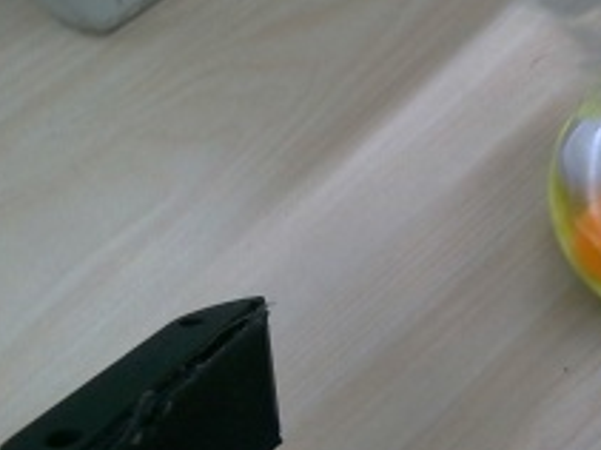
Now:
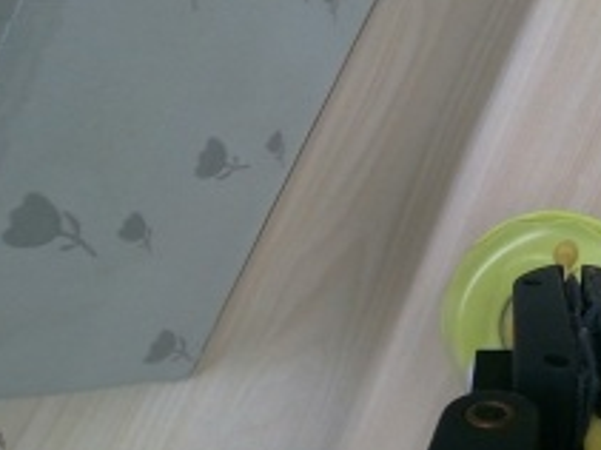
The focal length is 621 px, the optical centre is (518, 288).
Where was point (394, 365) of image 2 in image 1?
[396, 134]
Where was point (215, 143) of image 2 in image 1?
out of view
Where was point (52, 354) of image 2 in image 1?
out of view
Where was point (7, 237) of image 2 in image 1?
out of view
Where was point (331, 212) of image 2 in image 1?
out of view
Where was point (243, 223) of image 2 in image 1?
out of view
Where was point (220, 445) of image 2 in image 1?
[103, 141]
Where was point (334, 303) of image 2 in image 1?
[350, 29]
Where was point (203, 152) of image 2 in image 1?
out of view
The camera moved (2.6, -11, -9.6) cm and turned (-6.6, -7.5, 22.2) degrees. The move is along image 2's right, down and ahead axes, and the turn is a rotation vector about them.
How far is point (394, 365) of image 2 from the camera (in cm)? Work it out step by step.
Match in image 1: (396, 134)
Lens distortion: small
With the camera's turn undone = (396, 134) rotated by (6.6, 7.5, -22.2) degrees = (411, 105)
Parallax in y = 105 - 365 = -260 px
Pixels from centre = 105 - 288 = -183 px
Depth = (focal length · move down - pixels from centre · move ahead) / parallax = (621 · (-11) - (-183) · (-9.6)) / (-260) = (-6831 - 1756.8) / (-260) = -8587.8 / (-260) = 33.0 cm
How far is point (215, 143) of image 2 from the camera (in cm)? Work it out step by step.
Match in image 1: out of view, so can't triangulate
Estimated depth ≈ 26.4 cm
